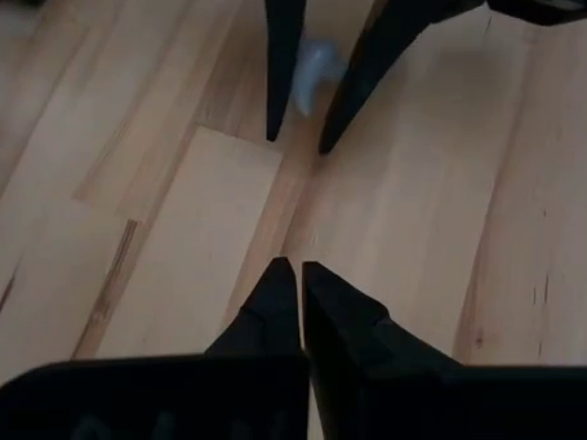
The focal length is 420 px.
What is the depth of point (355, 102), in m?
0.159
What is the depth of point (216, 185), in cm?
18.1
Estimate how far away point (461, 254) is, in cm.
17.4
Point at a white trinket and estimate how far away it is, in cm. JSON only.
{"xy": [318, 70], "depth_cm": 17.3}
